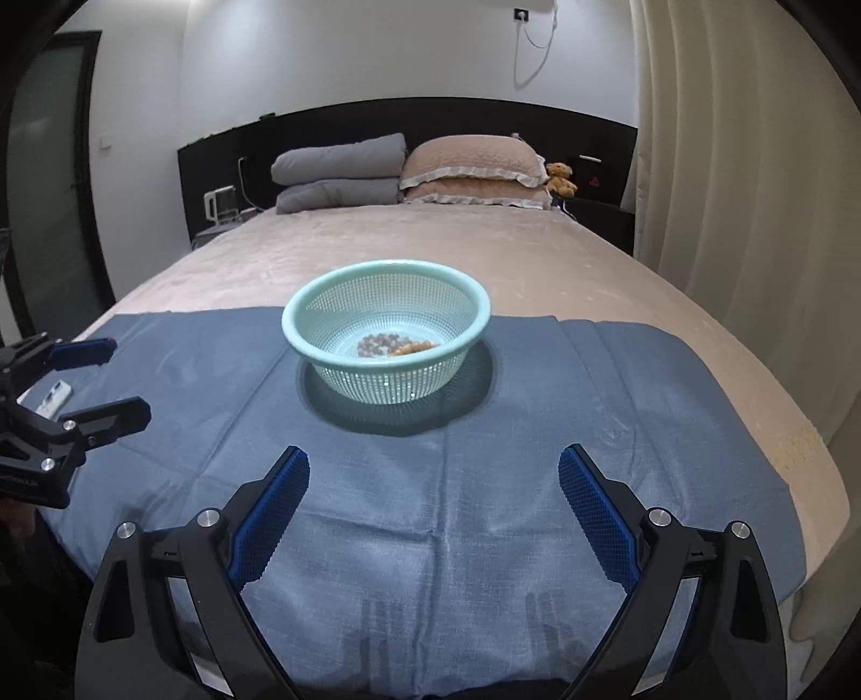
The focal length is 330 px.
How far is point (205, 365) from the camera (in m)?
0.348
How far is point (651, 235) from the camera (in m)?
1.245
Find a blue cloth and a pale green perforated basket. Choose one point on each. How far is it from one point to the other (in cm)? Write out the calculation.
Blue cloth: pixel (435, 560), depth ~ 18.1 cm
Pale green perforated basket: pixel (417, 300), depth ~ 40.4 cm
Gap in the image plane ~ 19.9 cm
Depth gap = 40.4 - 18.1 = 22.3 cm
Total distance = sqrt(gap in the image plane**2 + depth gap**2) = sqrt(19.9**2 + 22.3**2) = 29.9 cm
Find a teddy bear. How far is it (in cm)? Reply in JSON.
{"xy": [560, 186], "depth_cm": 143.6}
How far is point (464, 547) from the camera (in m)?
0.187
